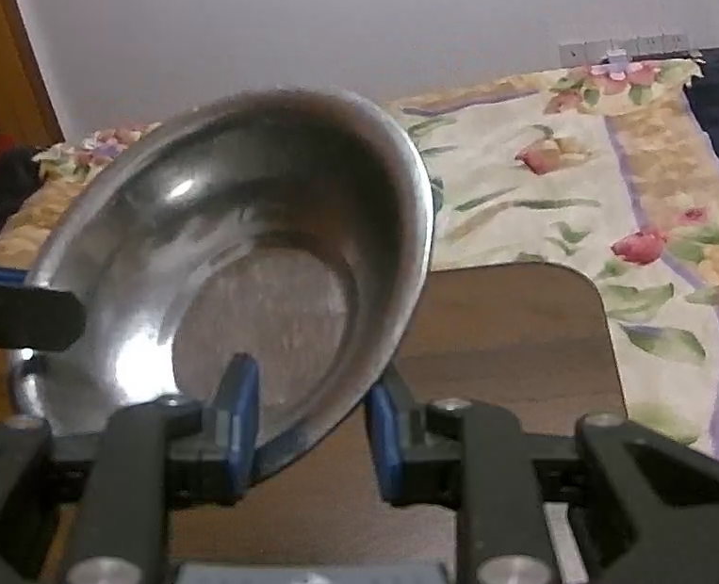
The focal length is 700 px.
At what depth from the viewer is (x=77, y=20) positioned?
2173 mm

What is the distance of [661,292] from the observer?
775mm

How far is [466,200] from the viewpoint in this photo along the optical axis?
1051 mm

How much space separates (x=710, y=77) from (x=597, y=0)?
2.843 feet

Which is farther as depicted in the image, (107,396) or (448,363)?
(448,363)

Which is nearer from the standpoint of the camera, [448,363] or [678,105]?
[448,363]

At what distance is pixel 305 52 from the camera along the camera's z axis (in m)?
2.126

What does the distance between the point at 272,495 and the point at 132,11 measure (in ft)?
7.272

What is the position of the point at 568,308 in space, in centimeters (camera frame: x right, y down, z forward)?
(11.1, 1.0, 36.0)

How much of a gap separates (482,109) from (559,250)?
51.4cm

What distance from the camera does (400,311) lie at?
0.138 metres

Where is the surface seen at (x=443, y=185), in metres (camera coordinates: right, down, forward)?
(0.135, -0.170, 1.106)

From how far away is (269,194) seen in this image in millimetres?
199

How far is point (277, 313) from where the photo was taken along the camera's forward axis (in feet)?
0.614

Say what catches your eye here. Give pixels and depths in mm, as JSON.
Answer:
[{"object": "bed", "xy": [641, 195], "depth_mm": 948}]

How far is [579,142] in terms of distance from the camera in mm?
1112

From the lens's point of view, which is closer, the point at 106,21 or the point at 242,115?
the point at 242,115

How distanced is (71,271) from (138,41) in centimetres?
225.6
